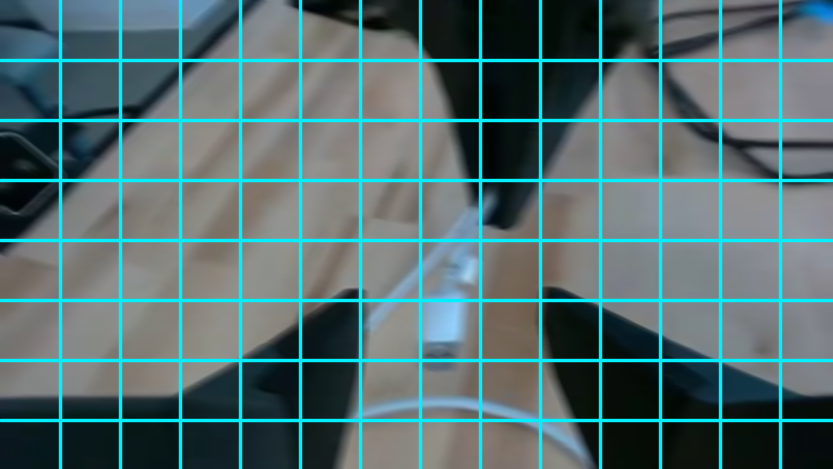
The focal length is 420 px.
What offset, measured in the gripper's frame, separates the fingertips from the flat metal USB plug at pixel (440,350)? left by 0.1 inches; down by 1.3 inches; forward by 1.1 inches
